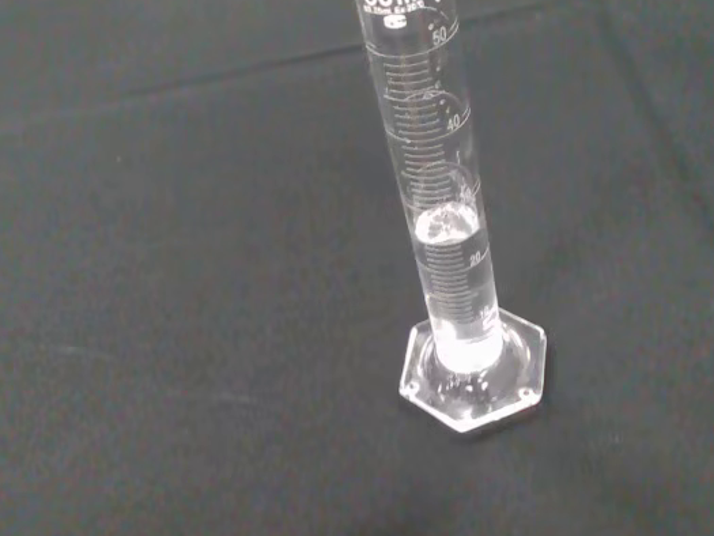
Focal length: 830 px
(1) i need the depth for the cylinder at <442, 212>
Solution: Maybe 26.3 centimeters.
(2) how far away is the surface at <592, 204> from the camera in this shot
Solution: 38.3 centimeters or so.
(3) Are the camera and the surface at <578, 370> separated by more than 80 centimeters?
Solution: no
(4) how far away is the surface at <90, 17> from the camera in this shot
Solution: Looks like 63.3 centimeters.
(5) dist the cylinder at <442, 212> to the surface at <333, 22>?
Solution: It's about 32.4 centimeters.
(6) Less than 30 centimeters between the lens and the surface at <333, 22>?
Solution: no
